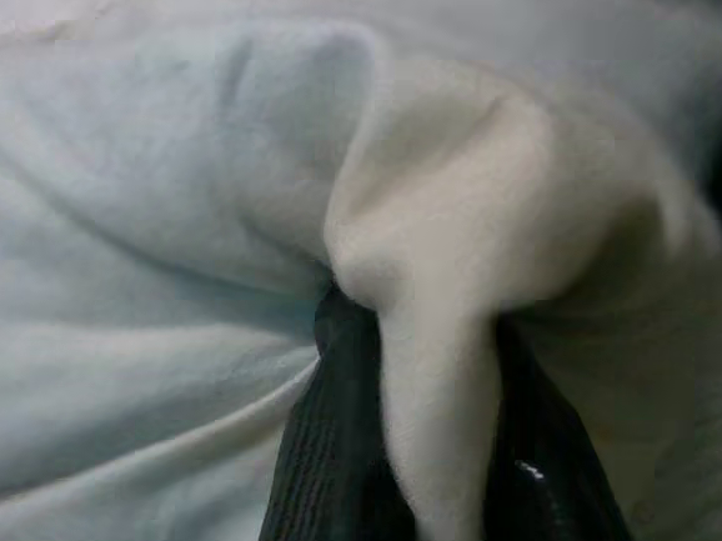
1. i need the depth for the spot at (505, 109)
6.2cm
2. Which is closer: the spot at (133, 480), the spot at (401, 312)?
The spot at (401, 312)
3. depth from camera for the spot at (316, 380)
6.7cm
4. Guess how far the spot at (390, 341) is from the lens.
6.5cm
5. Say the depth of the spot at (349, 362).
6.4cm
